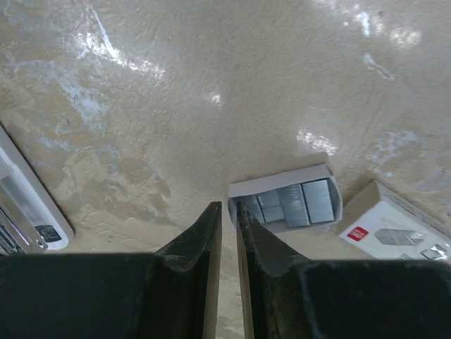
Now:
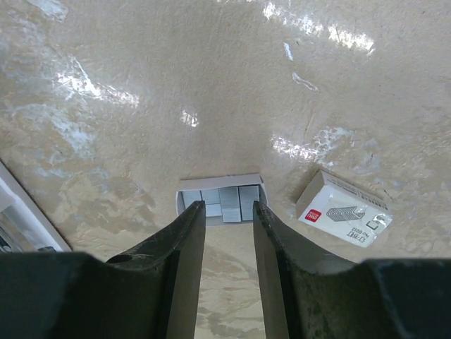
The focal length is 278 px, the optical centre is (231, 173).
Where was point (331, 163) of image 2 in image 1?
[390, 173]
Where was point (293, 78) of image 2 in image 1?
[365, 60]
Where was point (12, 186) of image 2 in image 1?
[11, 155]
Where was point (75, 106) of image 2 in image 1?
[87, 68]
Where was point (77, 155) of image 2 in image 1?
[86, 127]
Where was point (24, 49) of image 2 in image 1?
out of view
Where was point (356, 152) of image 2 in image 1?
[425, 165]
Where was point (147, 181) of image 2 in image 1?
[164, 167]
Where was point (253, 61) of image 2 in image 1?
[316, 33]
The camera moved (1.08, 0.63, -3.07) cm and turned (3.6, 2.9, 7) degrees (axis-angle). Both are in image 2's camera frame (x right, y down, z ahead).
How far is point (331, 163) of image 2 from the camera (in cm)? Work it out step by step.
Same point in image 1: (390, 173)
Lens distortion: small
With the camera's turn undone = (390, 173) rotated by (-3.6, -2.9, -7) degrees = (372, 172)
Disparity in x = 372 - 331 = 41 px
Pixels from centre = 372 - 231 = 141 px
Depth = (focal length × move right - pixels from centre × move ahead) / disparity = (278 × 1.08 - 141 × (-3.07)) / 41 = (300.24 - (-432.87)) / 41 = 733.11 / 41 = 17.9 cm
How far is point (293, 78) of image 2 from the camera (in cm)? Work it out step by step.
Same point in image 1: (365, 60)
Lens distortion: small
With the camera's turn undone = (365, 60) rotated by (-3.6, -2.9, -7) degrees = (332, 68)
Disparity in x = 332 - 293 = 39 px
Pixels from centre = 332 - 231 = 101 px
Depth = (focal length × move right - pixels from centre × move ahead) / disparity = (278 × 1.08 - 101 × (-3.07)) / 39 = (300.24 - (-310.07)) / 39 = 610.31 / 39 = 15.6 cm
